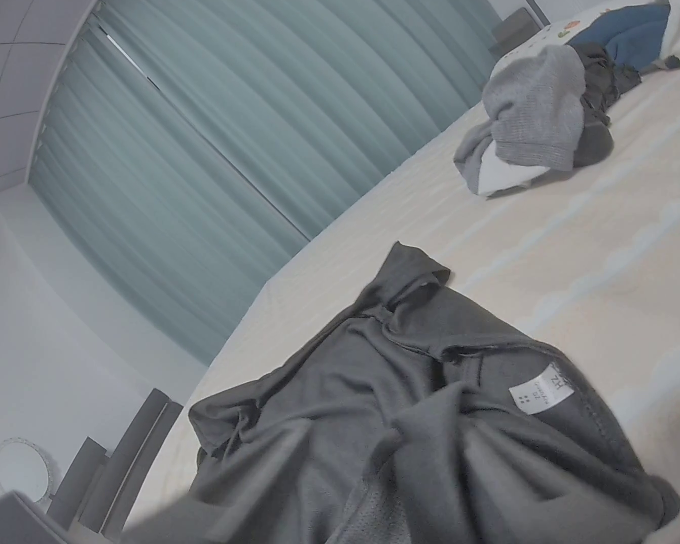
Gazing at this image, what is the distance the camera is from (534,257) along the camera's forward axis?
0.558ft

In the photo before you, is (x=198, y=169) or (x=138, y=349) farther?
(x=138, y=349)

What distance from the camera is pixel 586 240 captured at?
0.138 meters

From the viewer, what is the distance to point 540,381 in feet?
0.349

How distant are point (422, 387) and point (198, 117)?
1.787 meters

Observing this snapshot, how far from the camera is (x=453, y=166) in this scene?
49.6 centimetres

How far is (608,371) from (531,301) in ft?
0.234

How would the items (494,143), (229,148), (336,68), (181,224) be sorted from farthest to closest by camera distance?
(181,224) → (229,148) → (336,68) → (494,143)

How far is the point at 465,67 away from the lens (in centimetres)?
112.4

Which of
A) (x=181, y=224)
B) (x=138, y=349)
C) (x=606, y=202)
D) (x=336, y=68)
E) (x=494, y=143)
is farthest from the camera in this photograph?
(x=138, y=349)

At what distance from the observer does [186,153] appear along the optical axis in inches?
56.95

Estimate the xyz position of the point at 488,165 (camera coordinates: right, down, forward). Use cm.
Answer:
(17.3, -13.0, 27.1)

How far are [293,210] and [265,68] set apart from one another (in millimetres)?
817

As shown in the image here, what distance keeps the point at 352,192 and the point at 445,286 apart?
4.311 ft

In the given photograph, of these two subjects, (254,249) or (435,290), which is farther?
(254,249)

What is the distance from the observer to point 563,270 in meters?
0.140

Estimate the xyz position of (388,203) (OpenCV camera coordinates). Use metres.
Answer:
(0.127, -0.184, 0.680)

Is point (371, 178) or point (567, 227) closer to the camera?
point (567, 227)

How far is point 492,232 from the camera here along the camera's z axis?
233 mm

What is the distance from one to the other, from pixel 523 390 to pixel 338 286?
0.371 m

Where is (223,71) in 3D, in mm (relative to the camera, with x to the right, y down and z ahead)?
(-677, -1118, 1220)

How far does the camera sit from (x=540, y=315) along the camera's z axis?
13.4cm

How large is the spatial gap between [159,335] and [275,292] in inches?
71.80
